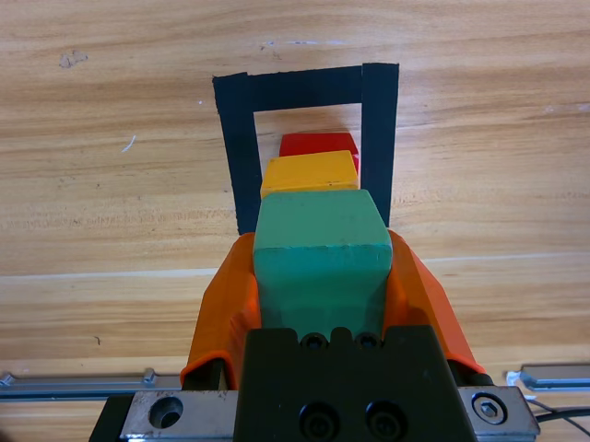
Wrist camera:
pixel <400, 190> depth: 23.1 cm
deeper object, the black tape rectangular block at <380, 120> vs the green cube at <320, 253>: The black tape rectangular block
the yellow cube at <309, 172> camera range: 15.5 cm
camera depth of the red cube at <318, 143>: 20.6 cm
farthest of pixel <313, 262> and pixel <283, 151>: Pixel <283, 151>
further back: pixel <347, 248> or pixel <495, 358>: Pixel <495, 358>
